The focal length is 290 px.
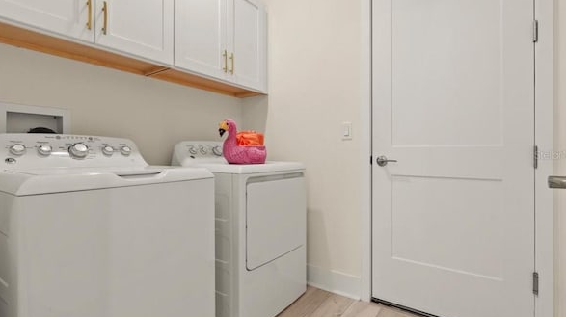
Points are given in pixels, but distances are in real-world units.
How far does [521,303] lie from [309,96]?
1632 millimetres

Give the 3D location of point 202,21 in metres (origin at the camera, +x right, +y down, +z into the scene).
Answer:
(-0.48, -0.83, 1.71)

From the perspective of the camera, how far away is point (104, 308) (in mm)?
904

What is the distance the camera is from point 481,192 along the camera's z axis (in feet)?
5.00

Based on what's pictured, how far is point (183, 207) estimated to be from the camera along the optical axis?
113 centimetres

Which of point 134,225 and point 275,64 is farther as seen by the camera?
point 275,64

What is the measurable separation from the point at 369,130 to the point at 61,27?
5.42ft

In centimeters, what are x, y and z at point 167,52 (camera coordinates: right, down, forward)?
(-62, -57, 152)

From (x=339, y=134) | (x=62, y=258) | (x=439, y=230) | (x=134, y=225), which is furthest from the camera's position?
(x=339, y=134)

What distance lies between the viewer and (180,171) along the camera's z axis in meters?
1.14

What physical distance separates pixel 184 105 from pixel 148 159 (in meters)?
0.45

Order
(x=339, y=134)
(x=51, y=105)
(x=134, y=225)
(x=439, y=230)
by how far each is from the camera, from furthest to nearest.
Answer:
(x=339, y=134) → (x=439, y=230) → (x=51, y=105) → (x=134, y=225)

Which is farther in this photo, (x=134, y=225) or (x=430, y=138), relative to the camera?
(x=430, y=138)

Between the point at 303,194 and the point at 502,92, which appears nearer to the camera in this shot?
the point at 502,92

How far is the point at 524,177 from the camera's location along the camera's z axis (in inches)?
55.8

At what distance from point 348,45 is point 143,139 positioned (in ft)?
4.72

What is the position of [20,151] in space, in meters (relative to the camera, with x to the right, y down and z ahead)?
(-1.04, -0.03, 1.11)

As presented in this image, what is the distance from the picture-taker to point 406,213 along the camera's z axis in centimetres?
174

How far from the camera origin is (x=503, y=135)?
1462mm

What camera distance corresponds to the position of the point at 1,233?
2.76ft

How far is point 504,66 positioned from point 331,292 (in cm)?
165

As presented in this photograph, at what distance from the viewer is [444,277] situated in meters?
1.62

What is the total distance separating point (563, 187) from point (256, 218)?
1.17 m
